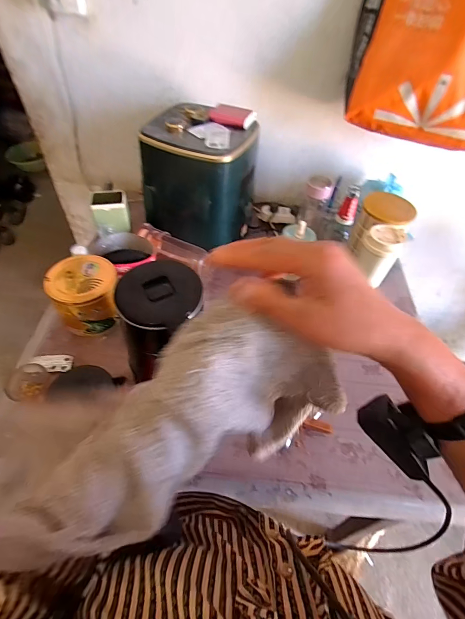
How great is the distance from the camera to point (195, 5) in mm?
780

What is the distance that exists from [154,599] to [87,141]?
1.128 metres

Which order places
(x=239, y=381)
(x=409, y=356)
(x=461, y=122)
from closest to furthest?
(x=409, y=356) < (x=239, y=381) < (x=461, y=122)

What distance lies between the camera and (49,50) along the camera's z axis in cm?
81.3

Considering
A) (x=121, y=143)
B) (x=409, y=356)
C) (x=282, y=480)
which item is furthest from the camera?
(x=121, y=143)

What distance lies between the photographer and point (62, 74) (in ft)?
2.839

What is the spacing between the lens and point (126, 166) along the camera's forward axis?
1.053 meters

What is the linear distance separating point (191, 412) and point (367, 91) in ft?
2.623

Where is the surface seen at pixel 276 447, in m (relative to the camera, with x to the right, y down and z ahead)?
(0.058, 0.182, 0.443)

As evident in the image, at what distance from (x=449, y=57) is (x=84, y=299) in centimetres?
86.9

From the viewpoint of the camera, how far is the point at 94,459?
27.2cm

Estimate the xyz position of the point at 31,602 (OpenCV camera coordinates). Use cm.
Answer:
(-14.8, 21.6, 24.7)

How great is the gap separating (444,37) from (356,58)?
0.546ft

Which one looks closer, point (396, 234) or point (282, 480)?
point (282, 480)

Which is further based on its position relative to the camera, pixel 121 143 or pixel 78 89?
pixel 121 143

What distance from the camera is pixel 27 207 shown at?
2285 mm

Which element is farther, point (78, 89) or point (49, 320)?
point (78, 89)

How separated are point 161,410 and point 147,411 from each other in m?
0.014

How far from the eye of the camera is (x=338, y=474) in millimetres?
609

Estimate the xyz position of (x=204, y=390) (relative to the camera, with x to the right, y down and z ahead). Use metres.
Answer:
(-0.020, 0.059, 0.243)

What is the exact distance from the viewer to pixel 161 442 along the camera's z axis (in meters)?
0.255

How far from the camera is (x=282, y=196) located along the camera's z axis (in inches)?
42.23

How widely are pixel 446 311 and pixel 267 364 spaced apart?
1496mm
